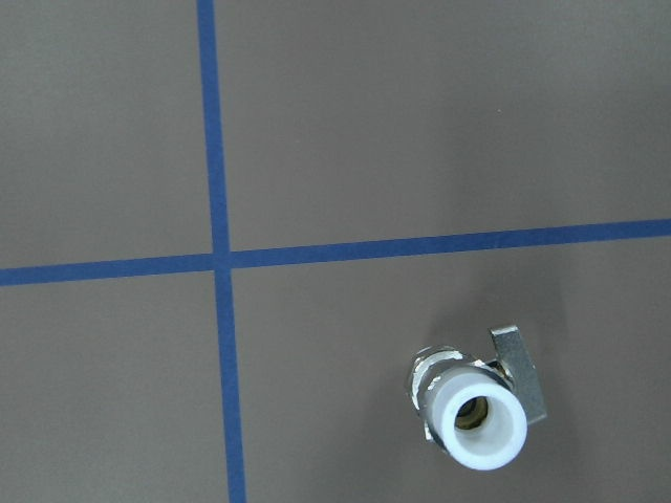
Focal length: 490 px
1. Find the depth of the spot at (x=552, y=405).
28.4cm.
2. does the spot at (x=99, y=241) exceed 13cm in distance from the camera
Yes.
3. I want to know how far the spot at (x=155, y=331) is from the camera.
28.5cm.
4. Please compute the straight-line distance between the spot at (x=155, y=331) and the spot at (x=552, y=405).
23.6cm.
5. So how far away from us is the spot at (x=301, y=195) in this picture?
28.5cm.
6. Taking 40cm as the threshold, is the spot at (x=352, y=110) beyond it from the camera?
No.
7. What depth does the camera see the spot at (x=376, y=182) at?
28.5cm.
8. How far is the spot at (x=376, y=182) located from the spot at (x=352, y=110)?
4.5cm.
